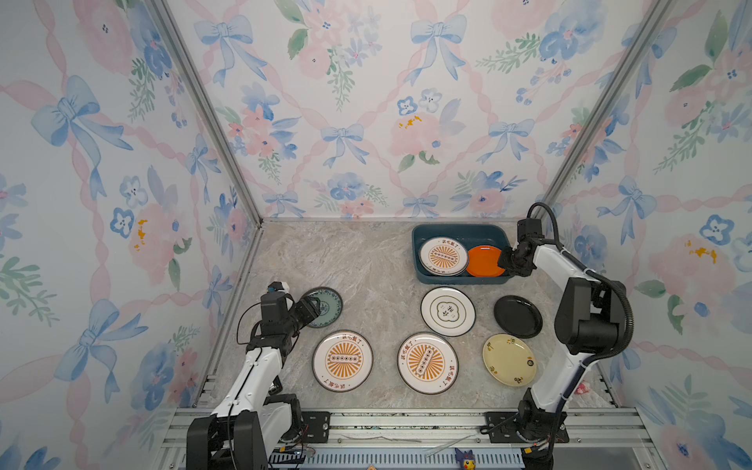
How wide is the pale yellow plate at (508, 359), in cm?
15.1
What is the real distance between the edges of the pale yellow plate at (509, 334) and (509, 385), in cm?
15.0
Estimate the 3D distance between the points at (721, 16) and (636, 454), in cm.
99.1
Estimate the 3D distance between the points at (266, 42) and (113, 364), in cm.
84.0
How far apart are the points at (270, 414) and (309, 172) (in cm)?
79.9
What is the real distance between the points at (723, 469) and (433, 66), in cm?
112.6
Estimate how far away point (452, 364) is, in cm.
84.8
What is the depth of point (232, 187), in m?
1.086
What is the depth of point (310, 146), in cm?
101.2
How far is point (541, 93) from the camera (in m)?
0.877
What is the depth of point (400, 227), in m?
1.209
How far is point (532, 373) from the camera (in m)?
0.829
